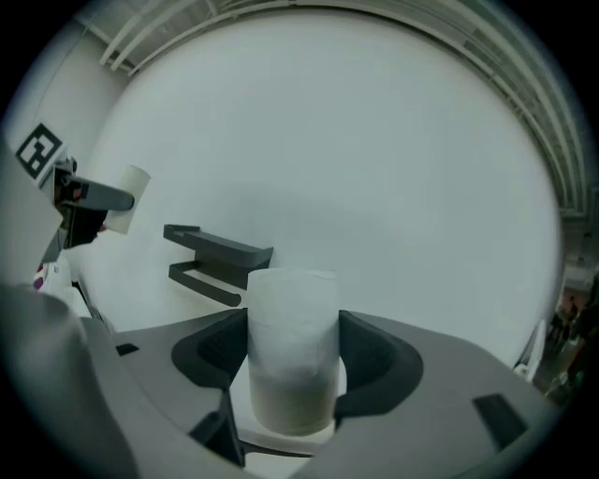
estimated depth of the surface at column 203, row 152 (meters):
0.27
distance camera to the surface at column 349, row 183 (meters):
0.24
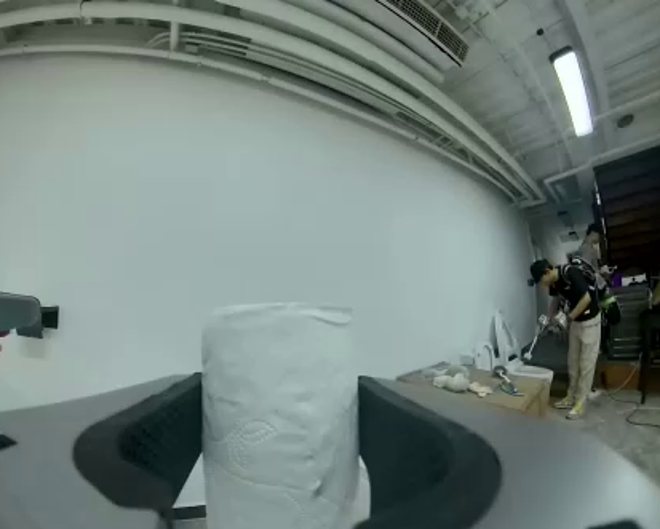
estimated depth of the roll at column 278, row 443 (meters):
0.07
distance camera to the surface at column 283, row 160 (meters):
1.26
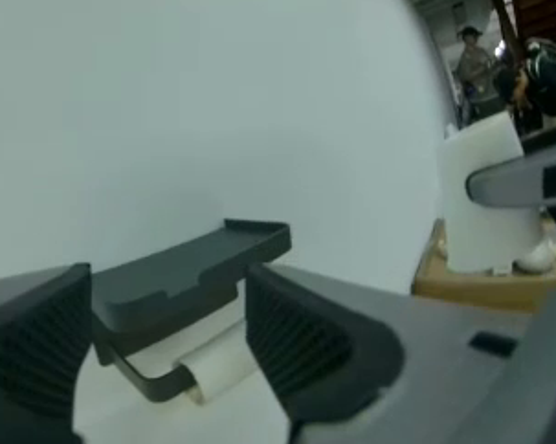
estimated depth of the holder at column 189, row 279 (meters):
0.18
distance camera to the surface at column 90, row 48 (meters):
0.18
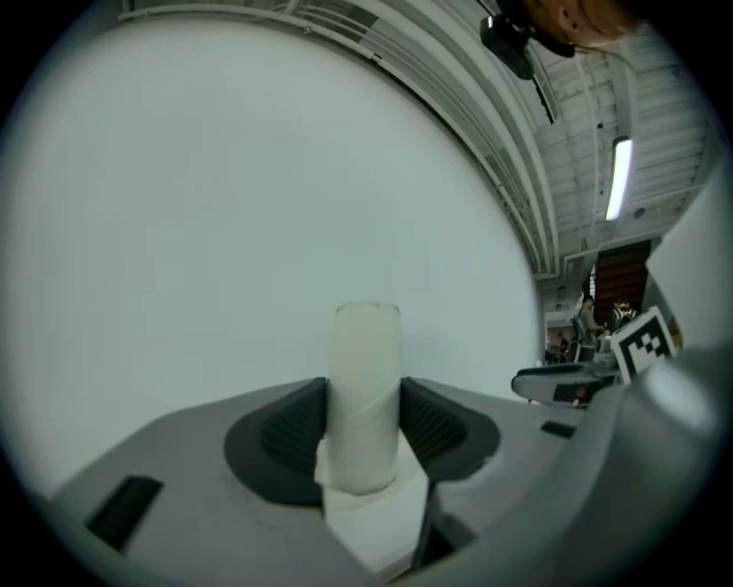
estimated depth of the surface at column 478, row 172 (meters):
1.08
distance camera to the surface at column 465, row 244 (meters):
0.58
